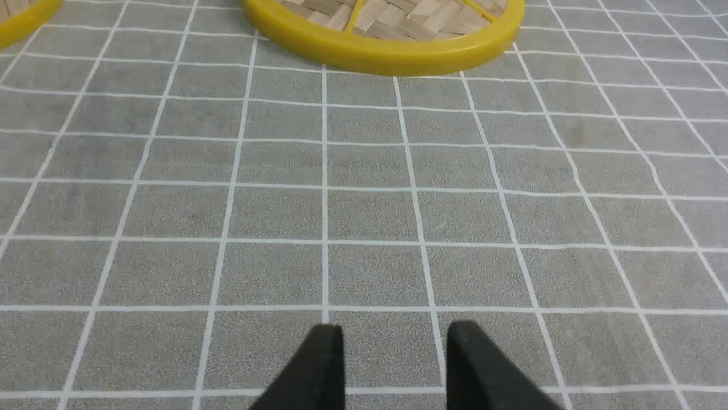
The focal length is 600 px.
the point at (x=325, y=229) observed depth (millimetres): 298
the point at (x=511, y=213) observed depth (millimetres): 318
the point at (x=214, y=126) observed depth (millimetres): 352
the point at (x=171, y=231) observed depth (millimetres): 289
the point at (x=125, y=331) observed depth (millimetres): 247
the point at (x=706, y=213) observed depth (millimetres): 330
